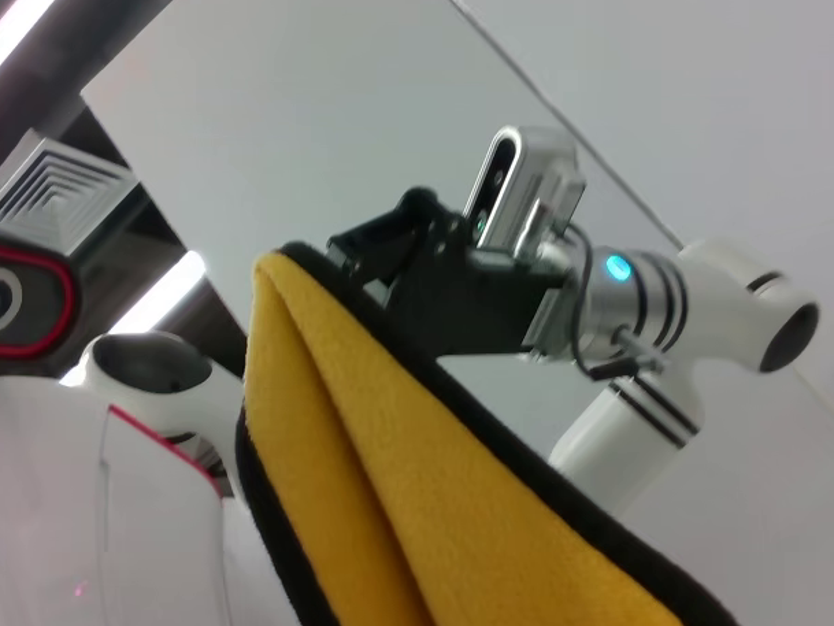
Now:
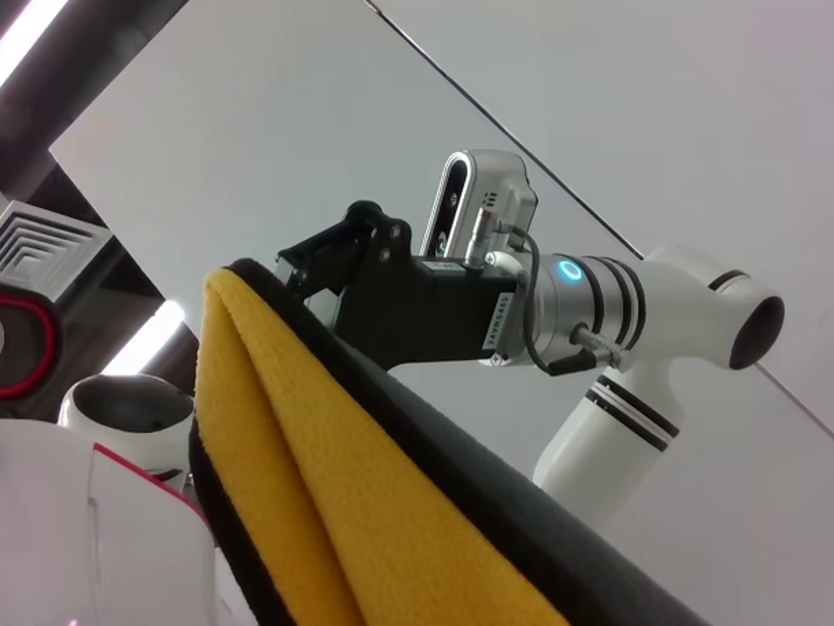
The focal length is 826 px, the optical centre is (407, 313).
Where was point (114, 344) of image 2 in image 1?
[137, 289]
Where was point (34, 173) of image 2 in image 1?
[66, 112]
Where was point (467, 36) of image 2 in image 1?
[513, 0]
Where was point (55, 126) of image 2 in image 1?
[89, 66]
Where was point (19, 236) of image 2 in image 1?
[49, 174]
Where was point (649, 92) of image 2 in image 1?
[698, 71]
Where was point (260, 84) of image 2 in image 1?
[297, 38]
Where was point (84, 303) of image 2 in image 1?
[109, 245]
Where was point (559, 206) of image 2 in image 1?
[595, 183]
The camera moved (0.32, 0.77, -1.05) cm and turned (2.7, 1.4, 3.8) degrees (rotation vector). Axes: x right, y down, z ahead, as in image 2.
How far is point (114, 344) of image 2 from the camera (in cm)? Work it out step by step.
Match in image 1: (137, 289)
Lens distortion: small
With the camera's turn undone = (137, 289) rotated by (-2.7, -1.4, -3.8) degrees = (115, 347)
Parallax in y = 347 - 344 = 3 px, too small to triangulate
Depth ≈ 394.8 cm
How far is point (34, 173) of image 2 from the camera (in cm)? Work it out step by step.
Match in image 1: (66, 112)
Lens distortion: small
With the camera's turn undone = (66, 112) rotated by (-2.7, -1.4, -3.8) degrees = (34, 174)
Parallax in y = 174 - 173 = 1 px, too small to triangulate
Depth ≈ 335.8 cm
